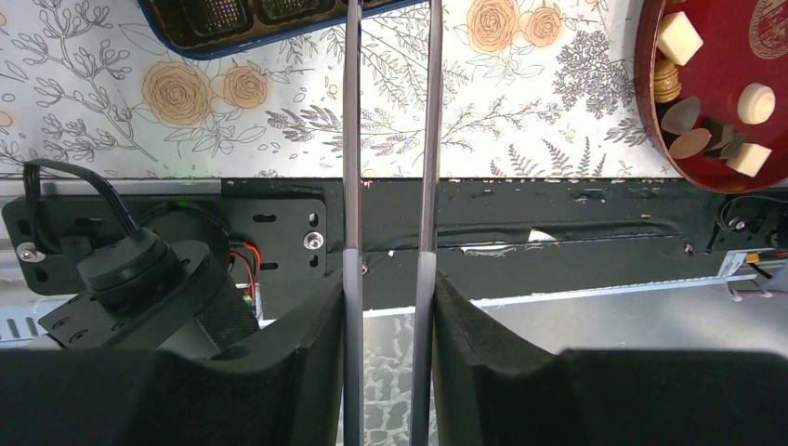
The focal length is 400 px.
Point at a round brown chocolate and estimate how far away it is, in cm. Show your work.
Location: (690, 143)
Edge pixels: (670, 154), (710, 134)
Size in the image = sqrt((710 - 670)^2 + (154 - 134)^2) = 45 px
Real size ≈ 3.8 cm
Depth = focal length * real size / size in the image = 400 * 3.8 / 45 = 33.8 cm
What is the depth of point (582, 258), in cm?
39.2
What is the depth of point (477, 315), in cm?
9.9
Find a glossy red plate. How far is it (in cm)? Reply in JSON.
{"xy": [740, 59], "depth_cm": 33.8}
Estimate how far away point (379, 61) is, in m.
0.27
